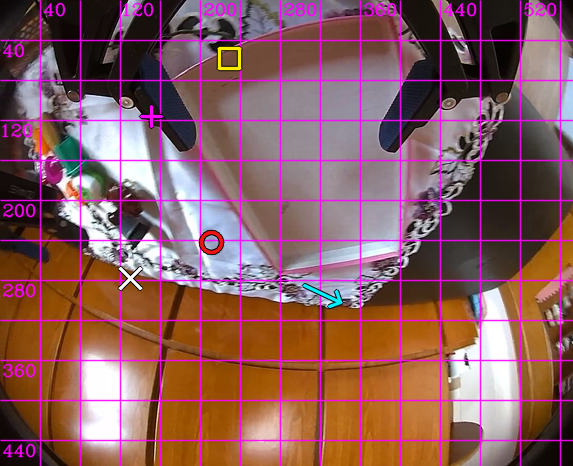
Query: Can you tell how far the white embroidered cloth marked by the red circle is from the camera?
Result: Estimated at 33.9 centimetres.
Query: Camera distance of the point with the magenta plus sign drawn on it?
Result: The camera is 7.1 centimetres from the point with the magenta plus sign drawn on it.
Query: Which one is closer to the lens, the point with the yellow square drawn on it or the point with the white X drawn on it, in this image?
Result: Closer: the point with the yellow square drawn on it
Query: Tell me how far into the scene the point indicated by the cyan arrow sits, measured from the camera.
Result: 47.1 centimetres from the camera.
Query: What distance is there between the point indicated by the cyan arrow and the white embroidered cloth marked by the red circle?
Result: My estimate is 31.9 centimetres.
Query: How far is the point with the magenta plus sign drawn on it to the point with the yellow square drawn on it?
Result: It comes to 11.9 centimetres.
